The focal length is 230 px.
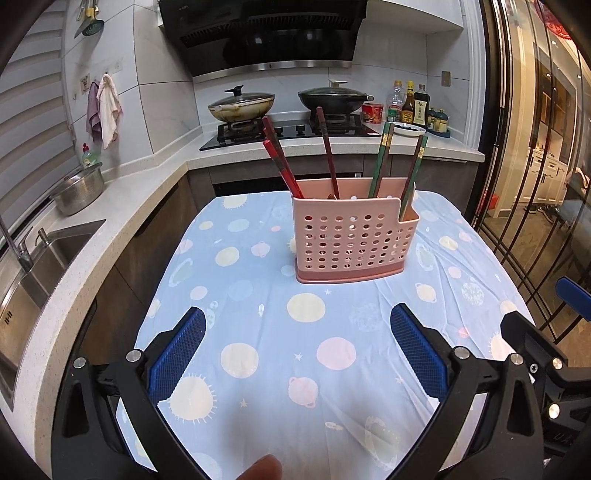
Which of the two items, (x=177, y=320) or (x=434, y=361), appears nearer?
(x=434, y=361)

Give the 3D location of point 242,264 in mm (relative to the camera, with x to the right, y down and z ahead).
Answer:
(-93, 44, 385)

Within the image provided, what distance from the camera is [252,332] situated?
283 mm

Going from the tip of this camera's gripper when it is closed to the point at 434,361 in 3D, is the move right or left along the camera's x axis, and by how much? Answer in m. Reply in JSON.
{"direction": "right", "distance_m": 0.051}

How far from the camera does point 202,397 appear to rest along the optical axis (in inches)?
8.19

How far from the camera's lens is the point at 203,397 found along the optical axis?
0.207 m

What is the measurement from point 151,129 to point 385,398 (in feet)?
3.401

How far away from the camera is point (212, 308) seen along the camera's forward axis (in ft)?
1.031

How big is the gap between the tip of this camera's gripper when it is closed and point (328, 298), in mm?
206

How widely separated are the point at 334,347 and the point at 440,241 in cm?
31.8

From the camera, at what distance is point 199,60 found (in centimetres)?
83.7

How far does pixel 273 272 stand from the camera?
369mm

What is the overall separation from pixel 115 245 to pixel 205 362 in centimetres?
34.2

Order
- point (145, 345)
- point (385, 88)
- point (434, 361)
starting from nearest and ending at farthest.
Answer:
point (434, 361) < point (145, 345) < point (385, 88)

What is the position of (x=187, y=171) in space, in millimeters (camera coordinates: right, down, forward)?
(-412, -257, 763)

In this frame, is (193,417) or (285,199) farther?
(285,199)

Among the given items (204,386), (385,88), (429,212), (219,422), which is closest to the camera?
(219,422)

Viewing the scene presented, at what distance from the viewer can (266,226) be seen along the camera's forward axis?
1.539ft

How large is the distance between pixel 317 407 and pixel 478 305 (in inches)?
11.65

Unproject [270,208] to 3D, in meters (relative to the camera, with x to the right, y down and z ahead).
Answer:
(-0.059, -0.071, 0.514)

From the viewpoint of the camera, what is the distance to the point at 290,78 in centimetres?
104.3

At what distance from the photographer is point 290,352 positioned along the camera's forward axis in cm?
25.9

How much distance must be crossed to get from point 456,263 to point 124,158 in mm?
1152

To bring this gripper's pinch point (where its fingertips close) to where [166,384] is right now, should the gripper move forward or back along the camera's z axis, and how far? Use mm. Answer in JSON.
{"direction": "back", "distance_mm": 67}

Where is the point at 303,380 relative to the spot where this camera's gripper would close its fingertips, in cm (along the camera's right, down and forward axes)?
(0.9, 13.0, 9.9)

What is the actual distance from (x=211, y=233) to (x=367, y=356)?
380 millimetres

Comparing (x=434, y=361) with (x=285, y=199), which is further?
(x=285, y=199)
